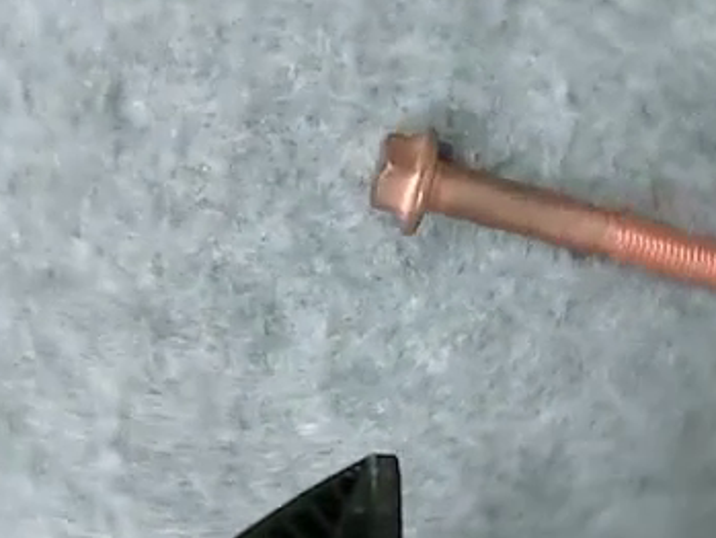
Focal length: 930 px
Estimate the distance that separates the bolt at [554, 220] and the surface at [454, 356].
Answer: 0.038 metres.
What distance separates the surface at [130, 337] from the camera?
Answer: 0.200 metres.
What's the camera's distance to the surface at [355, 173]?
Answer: 0.186 metres.
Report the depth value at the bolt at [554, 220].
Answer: 0.177 metres.
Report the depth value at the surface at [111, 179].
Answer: 0.189 metres.
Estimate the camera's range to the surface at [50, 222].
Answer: 0.192 metres.
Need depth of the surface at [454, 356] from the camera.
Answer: 0.196 metres.
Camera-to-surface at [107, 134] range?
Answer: 0.186 metres.
